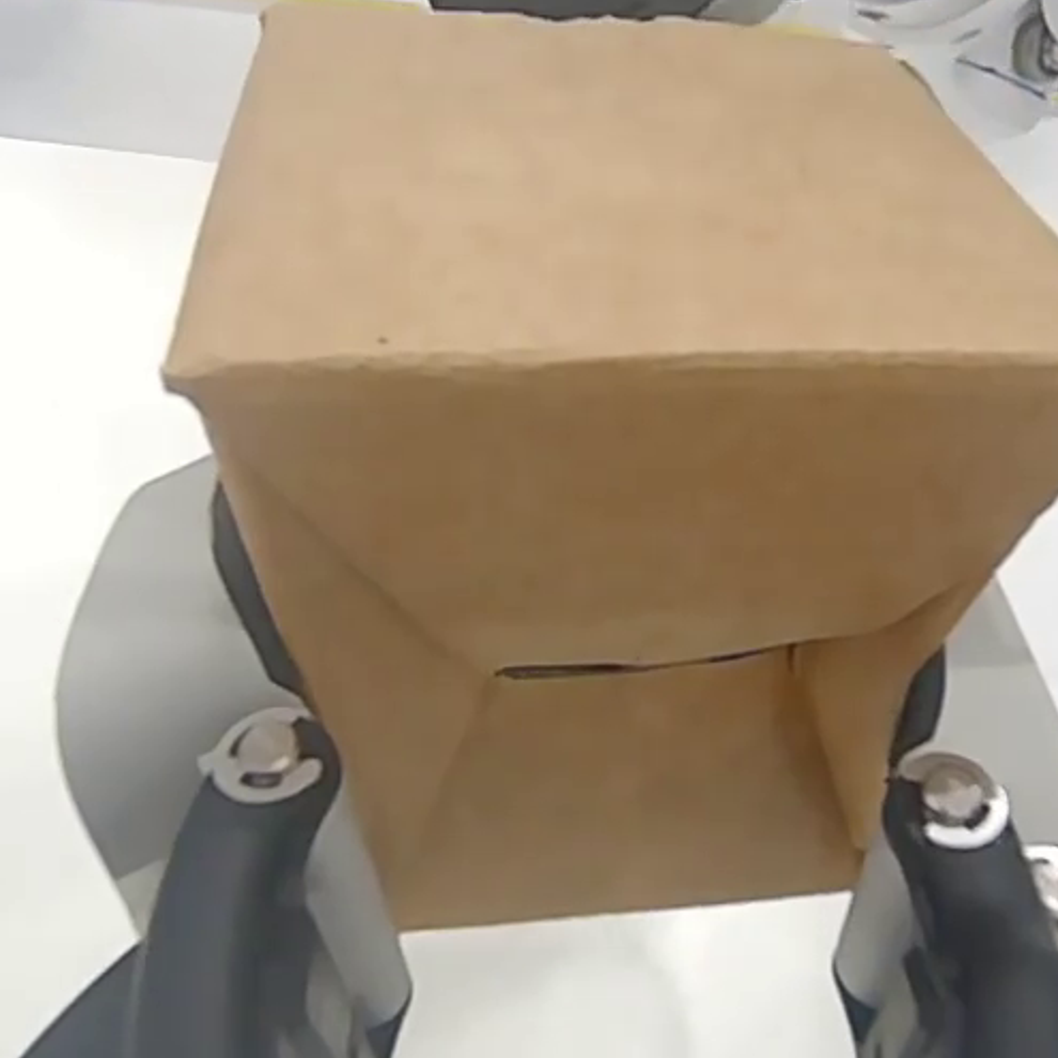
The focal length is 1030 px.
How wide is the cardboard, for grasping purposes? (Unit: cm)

6.9

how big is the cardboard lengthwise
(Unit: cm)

10.4

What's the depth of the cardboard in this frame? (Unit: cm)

7.3

